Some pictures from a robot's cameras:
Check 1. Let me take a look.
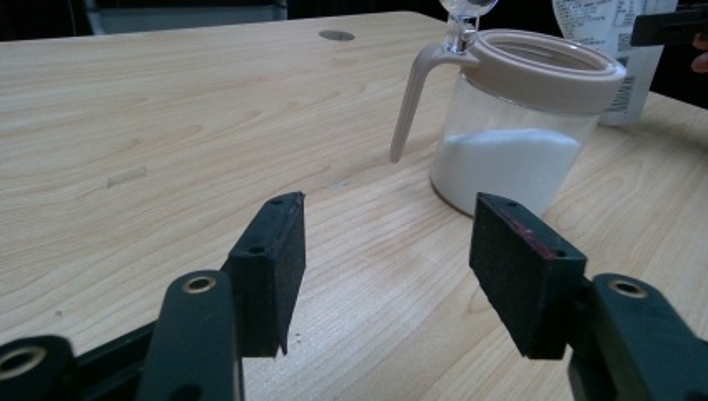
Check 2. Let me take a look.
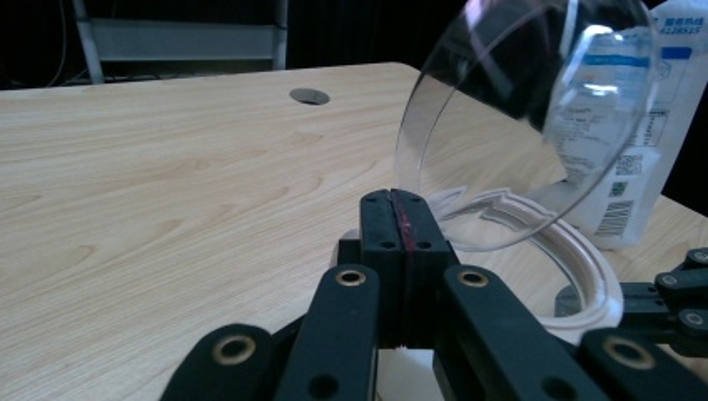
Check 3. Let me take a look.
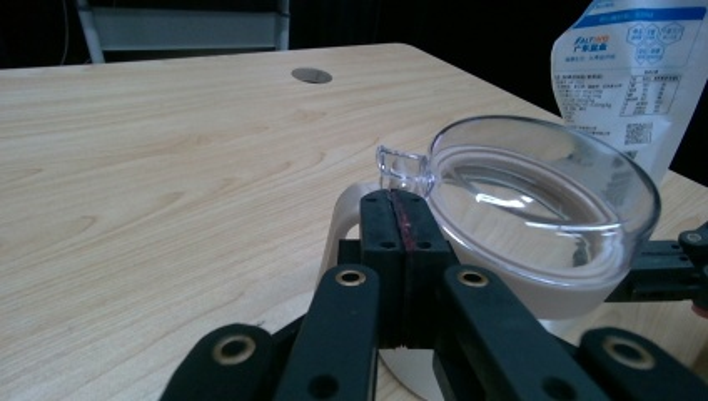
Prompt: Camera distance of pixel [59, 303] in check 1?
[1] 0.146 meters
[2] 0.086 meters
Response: 1

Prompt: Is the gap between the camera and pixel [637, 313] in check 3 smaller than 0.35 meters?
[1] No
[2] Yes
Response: 2

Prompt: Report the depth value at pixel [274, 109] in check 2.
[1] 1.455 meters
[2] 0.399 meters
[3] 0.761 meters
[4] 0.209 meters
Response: 2

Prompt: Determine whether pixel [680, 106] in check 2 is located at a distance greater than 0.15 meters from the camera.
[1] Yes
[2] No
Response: 1

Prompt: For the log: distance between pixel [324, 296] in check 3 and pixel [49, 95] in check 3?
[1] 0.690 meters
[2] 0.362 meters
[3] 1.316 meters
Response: 2

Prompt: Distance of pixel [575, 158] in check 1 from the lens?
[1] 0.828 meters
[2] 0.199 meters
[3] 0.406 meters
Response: 2

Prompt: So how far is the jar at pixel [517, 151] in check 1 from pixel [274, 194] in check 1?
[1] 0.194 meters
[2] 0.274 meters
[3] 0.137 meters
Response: 3

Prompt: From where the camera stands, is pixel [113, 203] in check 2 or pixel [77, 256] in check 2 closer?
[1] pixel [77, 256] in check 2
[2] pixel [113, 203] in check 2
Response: 1

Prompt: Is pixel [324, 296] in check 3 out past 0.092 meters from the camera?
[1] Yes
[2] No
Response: 2

